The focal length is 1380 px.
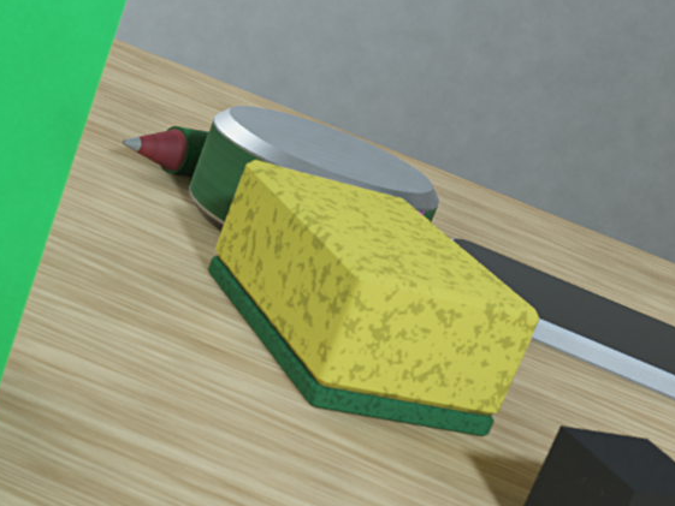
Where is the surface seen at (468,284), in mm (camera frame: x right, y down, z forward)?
(35, 8, 366)

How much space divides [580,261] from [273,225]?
0.935 ft

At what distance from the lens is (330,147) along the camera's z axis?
19.22 inches

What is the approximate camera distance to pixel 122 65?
2.218 feet

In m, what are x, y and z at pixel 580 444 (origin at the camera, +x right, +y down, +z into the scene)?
(0.055, 0.043, 0.311)

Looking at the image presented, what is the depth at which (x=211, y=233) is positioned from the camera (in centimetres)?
46.1

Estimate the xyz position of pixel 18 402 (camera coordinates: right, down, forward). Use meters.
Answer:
(-0.068, 0.032, 0.291)

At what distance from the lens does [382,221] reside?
0.397 m

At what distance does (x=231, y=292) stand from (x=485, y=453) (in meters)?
0.089

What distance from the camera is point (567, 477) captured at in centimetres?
31.3

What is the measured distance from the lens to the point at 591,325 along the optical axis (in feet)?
1.641

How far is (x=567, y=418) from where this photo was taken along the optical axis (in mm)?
417

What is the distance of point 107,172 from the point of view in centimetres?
48.5

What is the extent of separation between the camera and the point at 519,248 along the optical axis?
24.32 inches
